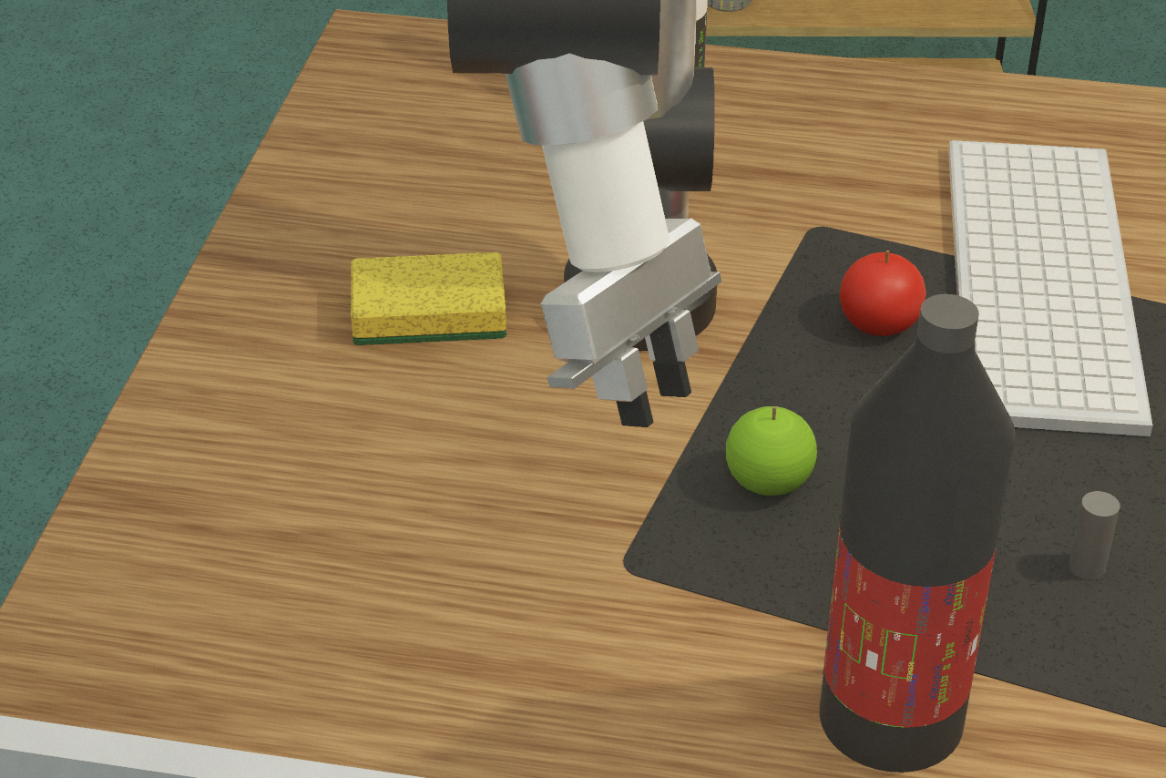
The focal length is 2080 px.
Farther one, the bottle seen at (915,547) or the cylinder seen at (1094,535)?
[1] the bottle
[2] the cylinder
2
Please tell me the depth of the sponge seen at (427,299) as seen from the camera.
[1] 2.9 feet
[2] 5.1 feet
2
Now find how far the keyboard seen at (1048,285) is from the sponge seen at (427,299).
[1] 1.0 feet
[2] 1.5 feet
2
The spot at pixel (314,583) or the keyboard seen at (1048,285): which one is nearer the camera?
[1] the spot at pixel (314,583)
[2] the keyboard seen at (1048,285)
1
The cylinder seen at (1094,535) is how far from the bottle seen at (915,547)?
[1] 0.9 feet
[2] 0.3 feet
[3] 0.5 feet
1
